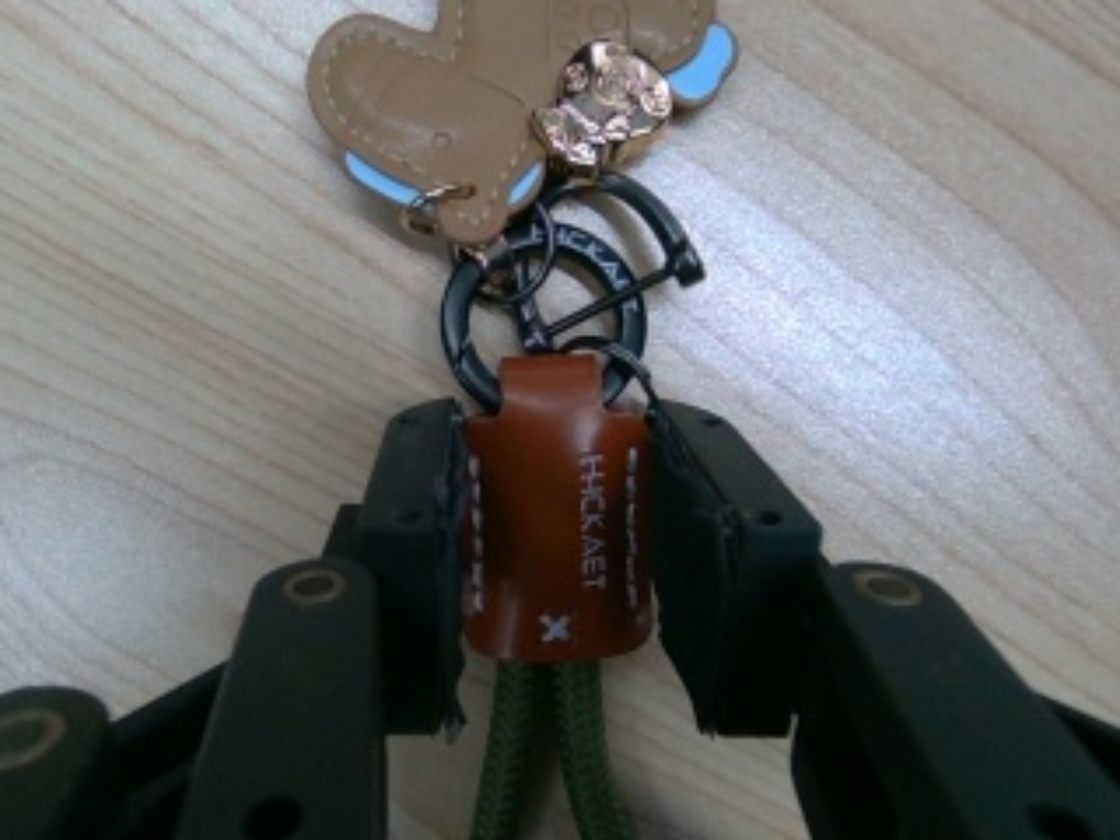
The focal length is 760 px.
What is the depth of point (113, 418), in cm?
11.2
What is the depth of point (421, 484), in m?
0.07
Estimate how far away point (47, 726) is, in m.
0.06
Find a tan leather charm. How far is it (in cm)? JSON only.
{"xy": [554, 523], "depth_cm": 8.7}
